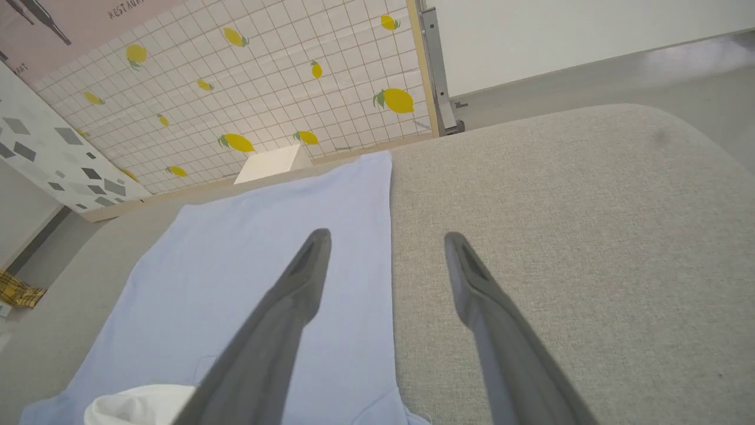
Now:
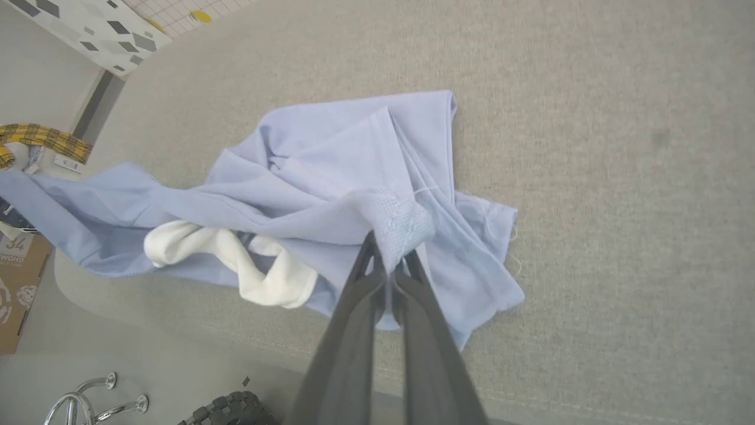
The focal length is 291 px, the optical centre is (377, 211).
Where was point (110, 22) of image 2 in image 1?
[83, 169]
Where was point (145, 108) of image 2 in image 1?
[99, 286]
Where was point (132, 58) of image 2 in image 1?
[98, 198]
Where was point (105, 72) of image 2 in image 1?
[63, 208]
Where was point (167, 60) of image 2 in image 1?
[134, 234]
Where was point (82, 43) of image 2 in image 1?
[49, 184]
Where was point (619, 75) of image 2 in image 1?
[525, 311]
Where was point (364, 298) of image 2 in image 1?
on the gripper
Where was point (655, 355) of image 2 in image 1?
out of view
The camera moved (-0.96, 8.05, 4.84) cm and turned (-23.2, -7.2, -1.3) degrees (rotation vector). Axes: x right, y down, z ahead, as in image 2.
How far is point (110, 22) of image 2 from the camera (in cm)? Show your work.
Match in image 1: (83, 169)
Lens distortion: too large to triangulate
Depth ≈ 113.3 cm
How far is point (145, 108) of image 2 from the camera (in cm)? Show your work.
Match in image 1: (99, 286)
Lens distortion: too large to triangulate
Depth ≈ 45.8 cm
